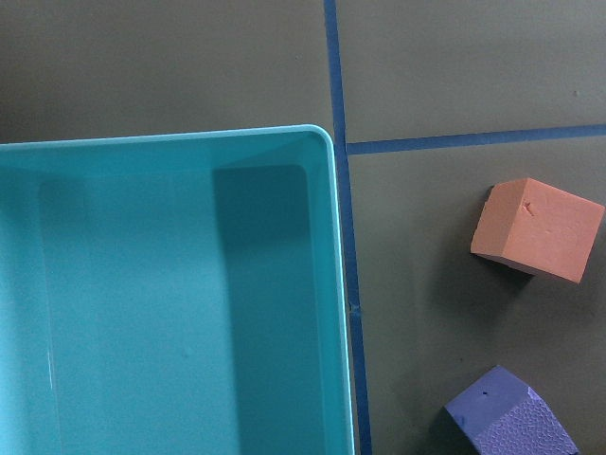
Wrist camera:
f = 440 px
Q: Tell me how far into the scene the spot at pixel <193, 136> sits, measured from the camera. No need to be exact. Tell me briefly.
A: The range from the camera to the spot at pixel <193, 136> is 26 centimetres.
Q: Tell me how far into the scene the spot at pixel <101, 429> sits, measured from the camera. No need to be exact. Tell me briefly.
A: The range from the camera to the spot at pixel <101, 429> is 37 centimetres.
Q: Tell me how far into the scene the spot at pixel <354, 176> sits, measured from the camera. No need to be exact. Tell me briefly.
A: The range from the camera to the spot at pixel <354, 176> is 37 centimetres.
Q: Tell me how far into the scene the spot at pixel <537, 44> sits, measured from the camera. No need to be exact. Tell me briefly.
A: The range from the camera to the spot at pixel <537, 44> is 38 centimetres.
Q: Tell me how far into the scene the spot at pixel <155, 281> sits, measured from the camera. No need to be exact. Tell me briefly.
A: The range from the camera to the spot at pixel <155, 281> is 37 centimetres.
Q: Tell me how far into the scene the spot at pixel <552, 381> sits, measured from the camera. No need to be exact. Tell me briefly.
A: The range from the camera to the spot at pixel <552, 381> is 39 centimetres.
